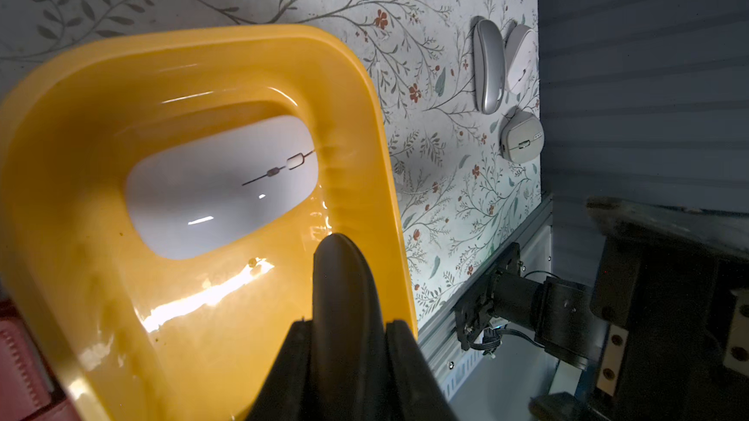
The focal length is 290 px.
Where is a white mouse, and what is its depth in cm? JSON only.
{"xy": [221, 185], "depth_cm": 15.3}
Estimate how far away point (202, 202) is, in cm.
15.0
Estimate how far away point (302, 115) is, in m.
0.205
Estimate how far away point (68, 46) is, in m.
0.132
